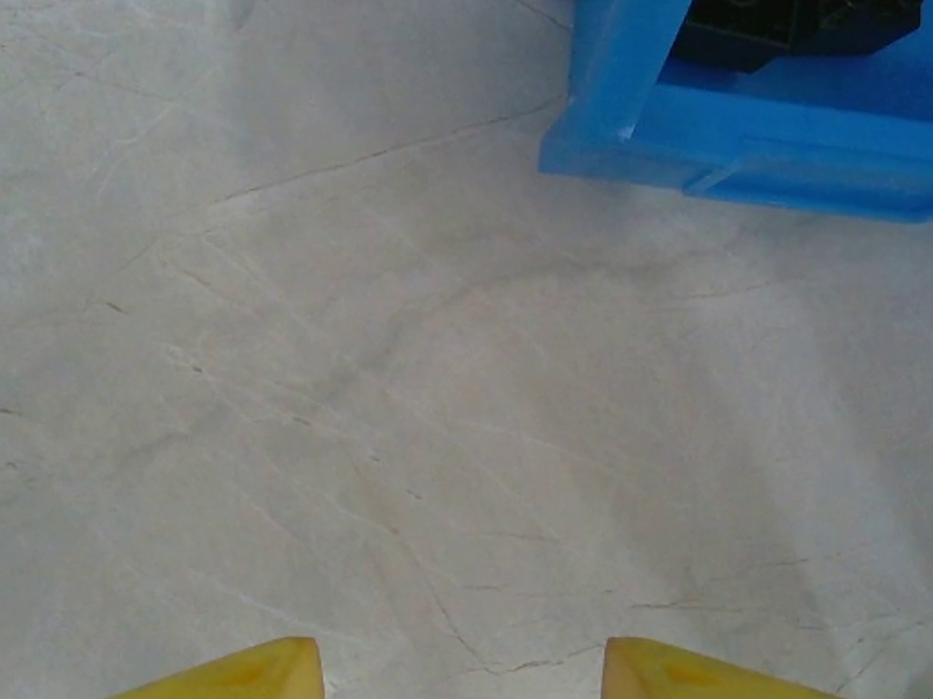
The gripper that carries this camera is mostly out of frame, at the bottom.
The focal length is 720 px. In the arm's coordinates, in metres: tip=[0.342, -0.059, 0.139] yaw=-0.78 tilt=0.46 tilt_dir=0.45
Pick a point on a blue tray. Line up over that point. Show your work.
Blue tray: pixel (928, 127)
Where the gripper would land: (392, 516)
Gap right in the image ≈ 0.123 m
Gap up in the image ≈ 0.099 m
Image right, in the arm's axes = (cos(yaw), sin(yaw)) = (cos(-0.78), sin(-0.78)) = (0.711, -0.703)
Image up, in the arm's axes = (-sin(yaw), cos(yaw)) = (0.703, 0.711)
Move = gap right × image right + gap up × image up = 0.123 × (0.711, -0.703) + 0.099 × (0.703, 0.711) = (0.157, -0.016) m
Goal = tip + move = (0.342, -0.059) + (0.157, -0.016) = (0.499, -0.075) m
Length of the move = √(0.157² + (-0.016)²) = 0.158 m
Lined up before the move (within 0.02 m)? 0.158 ≥ 0.02, so no
